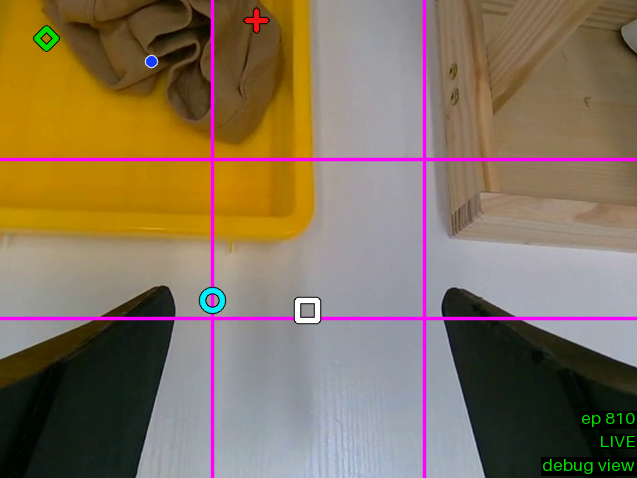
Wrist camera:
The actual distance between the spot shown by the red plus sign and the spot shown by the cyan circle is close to 21.4 cm.
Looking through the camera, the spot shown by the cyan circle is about 30.7 cm away.
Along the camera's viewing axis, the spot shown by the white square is 31.5 cm out.
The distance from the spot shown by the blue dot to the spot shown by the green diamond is 9.3 cm.
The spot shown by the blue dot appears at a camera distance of 32.8 cm.
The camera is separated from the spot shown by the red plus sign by 35.2 cm.
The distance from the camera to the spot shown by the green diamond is 34.8 cm.
